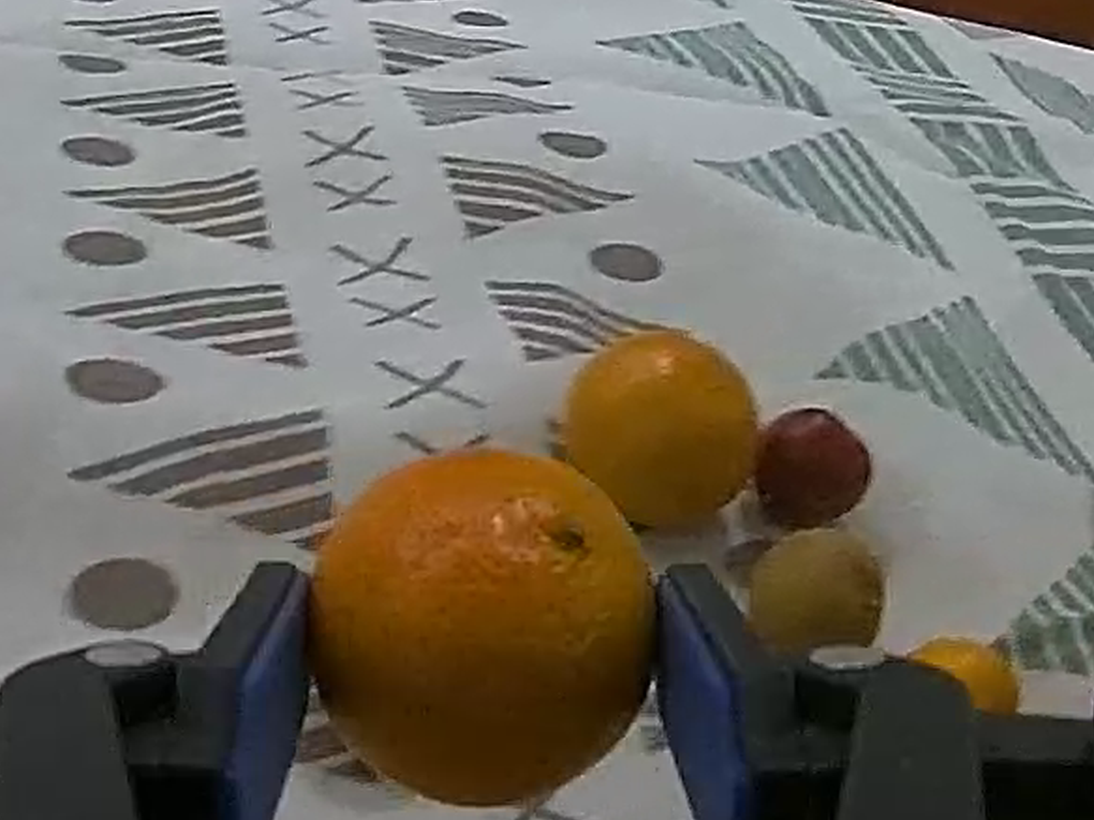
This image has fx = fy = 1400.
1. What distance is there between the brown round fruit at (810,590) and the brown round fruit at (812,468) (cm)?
They're about 3.9 cm apart.
